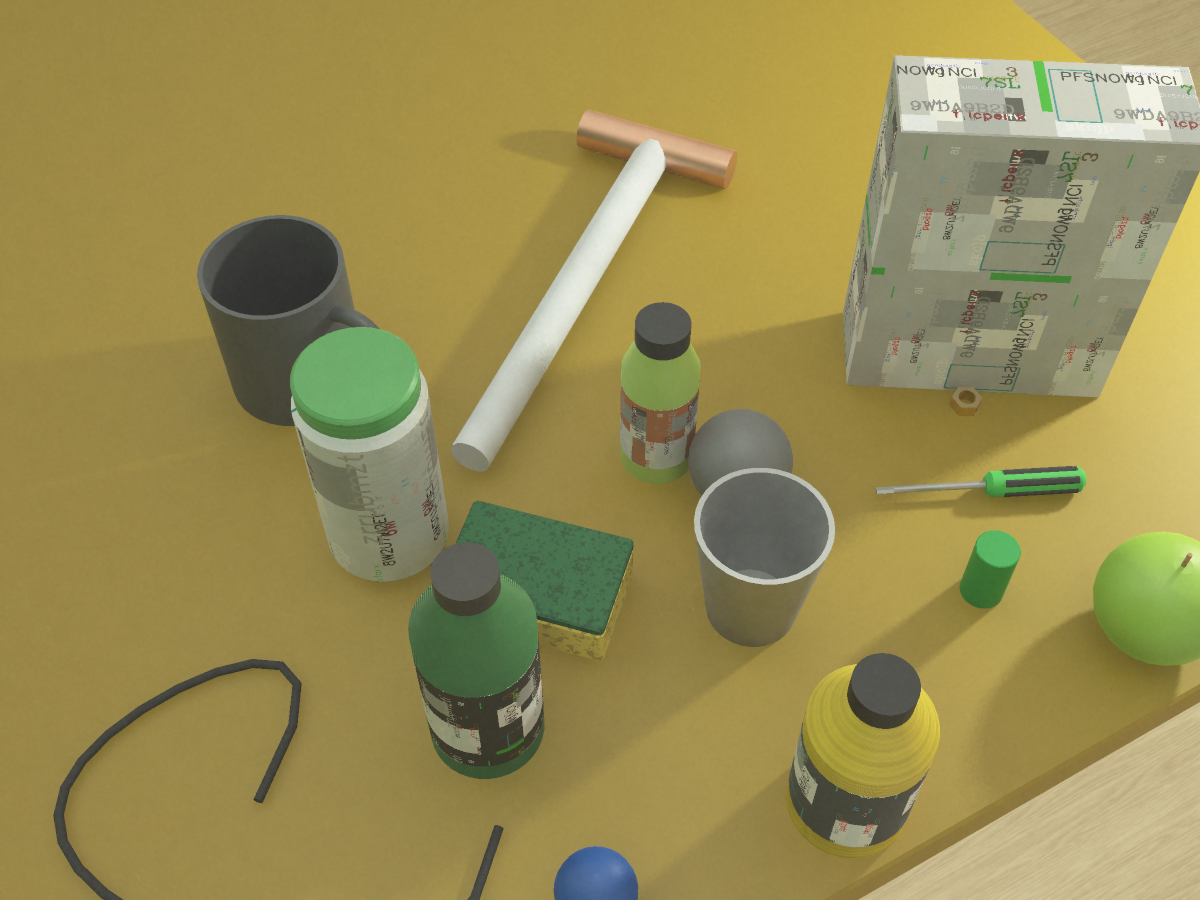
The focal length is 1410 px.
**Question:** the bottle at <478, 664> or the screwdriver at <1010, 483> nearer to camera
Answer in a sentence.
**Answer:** Between the bottle at <478, 664> and the screwdriver at <1010, 483>, the lens is nearest to the bottle.

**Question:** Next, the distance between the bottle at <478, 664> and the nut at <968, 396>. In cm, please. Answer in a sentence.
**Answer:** From the bottle at <478, 664> to the nut at <968, 396> it is 38.5 cm.

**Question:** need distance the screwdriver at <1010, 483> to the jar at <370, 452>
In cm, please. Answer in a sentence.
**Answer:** The segment joining the screwdriver at <1010, 483> and the jar at <370, 452> has a length of 36.8 cm.

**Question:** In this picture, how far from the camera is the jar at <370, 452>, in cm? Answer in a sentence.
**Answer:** The z-distance from the camera to the jar at <370, 452> is 68.6 cm.

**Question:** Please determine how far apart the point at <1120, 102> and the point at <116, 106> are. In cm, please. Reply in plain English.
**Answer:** Straight-line distance, the point at <1120, 102> to the point at <116, 106>: 69.7 cm.

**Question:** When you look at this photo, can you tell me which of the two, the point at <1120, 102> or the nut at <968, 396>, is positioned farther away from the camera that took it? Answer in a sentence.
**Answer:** Of the point at <1120, 102> and the nut at <968, 396>, the more distant from the viewpoint is the nut at <968, 396>.

